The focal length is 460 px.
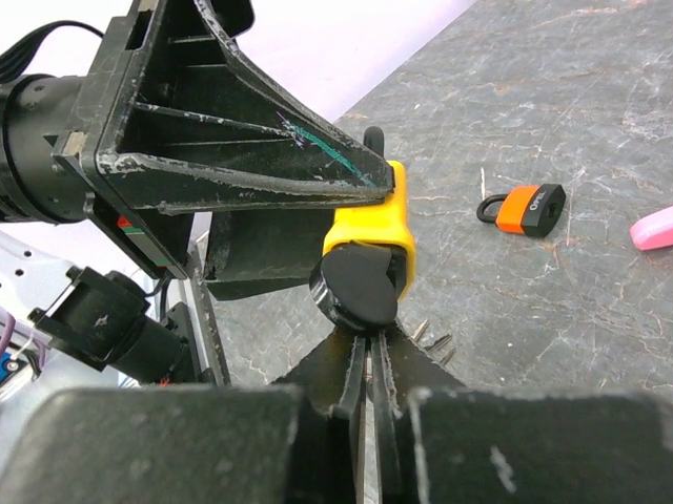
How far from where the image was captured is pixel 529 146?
428mm

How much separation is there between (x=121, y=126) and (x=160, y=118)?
13 millimetres

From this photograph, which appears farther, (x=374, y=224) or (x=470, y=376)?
(x=470, y=376)

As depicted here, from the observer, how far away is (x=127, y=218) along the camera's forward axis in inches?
5.95

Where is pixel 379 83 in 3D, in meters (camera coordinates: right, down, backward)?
(0.078, -0.303, -0.810)

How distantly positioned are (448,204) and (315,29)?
17.69 inches

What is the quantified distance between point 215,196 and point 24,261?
0.377 m

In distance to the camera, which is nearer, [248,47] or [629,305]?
[629,305]

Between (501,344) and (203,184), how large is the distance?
253mm

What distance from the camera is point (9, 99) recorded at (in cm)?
17.3

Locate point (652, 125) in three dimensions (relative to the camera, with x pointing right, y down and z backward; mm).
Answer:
(264, -106, -356)

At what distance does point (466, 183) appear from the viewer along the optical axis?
1.469 feet

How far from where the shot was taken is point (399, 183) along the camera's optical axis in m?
0.147

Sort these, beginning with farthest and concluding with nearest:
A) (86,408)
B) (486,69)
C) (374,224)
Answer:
(486,69) → (374,224) → (86,408)

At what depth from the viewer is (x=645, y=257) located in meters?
0.290

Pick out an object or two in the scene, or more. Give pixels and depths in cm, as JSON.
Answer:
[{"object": "yellow padlock", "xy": [376, 221], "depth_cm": 13.7}, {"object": "small orange padlock", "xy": [531, 208], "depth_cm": 34.6}]

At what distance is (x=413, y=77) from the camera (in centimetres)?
67.7

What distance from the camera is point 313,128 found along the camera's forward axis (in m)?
0.149
